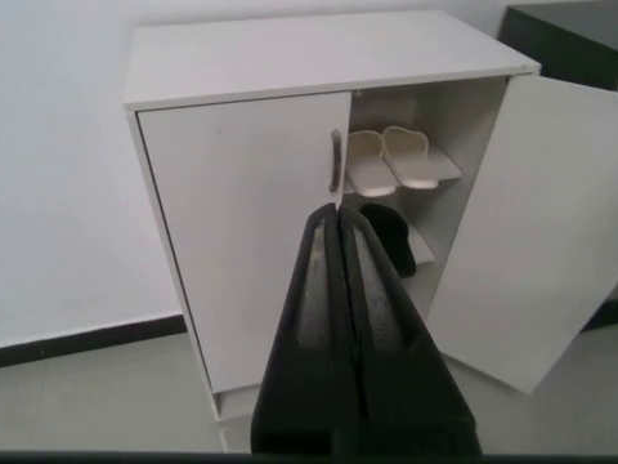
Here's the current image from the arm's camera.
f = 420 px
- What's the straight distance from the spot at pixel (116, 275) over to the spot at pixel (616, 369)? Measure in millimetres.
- approximately 1387 millimeters
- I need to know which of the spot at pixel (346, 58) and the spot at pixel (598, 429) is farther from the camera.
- the spot at pixel (598, 429)
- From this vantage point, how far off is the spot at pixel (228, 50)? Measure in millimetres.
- approximately 584 millimeters
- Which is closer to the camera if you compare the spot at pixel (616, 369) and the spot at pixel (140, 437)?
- the spot at pixel (140, 437)
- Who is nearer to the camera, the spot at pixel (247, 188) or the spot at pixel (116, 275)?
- the spot at pixel (247, 188)
